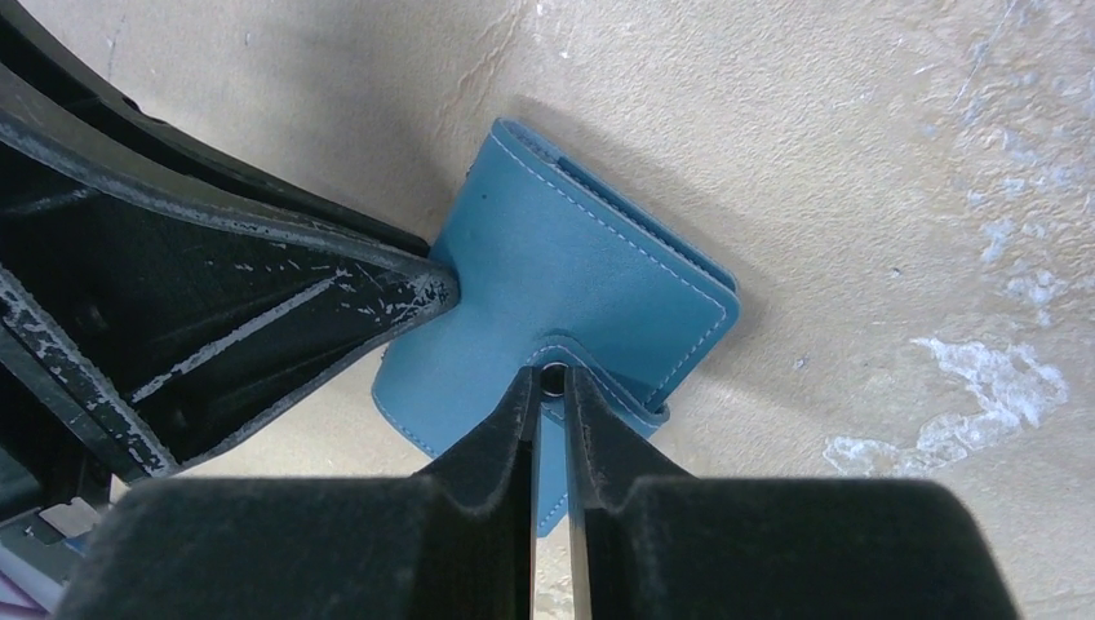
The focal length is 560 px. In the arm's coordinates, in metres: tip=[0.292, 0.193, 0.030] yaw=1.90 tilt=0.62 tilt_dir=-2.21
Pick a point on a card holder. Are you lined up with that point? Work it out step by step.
Card holder: at (568, 265)
Where the gripper would land if lowered vertically: (581, 342)
Error right in the image ≈ 0.002 m
Error up in the image ≈ 0.030 m
Image right, in the arm's axes = (cos(yaw), sin(yaw)) = (cos(1.90), sin(1.90)) = (-0.323, 0.946)
Image up, in the arm's axes = (-sin(yaw), cos(yaw)) = (-0.946, -0.323)
Move = error right * image right + error up * image up = 0.002 * (-0.323, 0.946) + 0.030 * (-0.946, -0.323) = (-0.029, -0.008) m
Goal = tip + move = (0.292, 0.193) + (-0.029, -0.008) = (0.263, 0.185) m
Distance to move = sqrt((-0.029)^2 + (-0.008)^2) = 0.030 m
Lined up (within 0.02 m)? 0.030 >= 0.02, so no
